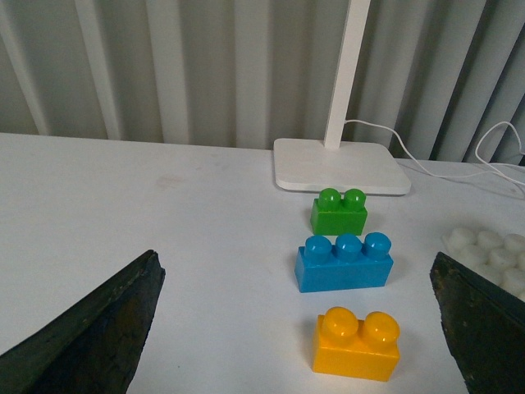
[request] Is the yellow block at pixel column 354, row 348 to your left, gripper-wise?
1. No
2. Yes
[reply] 1
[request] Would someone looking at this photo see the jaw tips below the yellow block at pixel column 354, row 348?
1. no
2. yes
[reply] 1
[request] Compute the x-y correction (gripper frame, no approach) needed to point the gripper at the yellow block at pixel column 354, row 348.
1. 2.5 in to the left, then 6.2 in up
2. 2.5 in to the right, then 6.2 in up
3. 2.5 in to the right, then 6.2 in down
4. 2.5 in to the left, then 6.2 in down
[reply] 3
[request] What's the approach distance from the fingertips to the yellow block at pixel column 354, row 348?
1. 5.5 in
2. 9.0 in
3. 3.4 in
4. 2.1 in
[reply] 3
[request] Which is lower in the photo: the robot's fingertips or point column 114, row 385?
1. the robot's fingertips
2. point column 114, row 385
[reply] 2
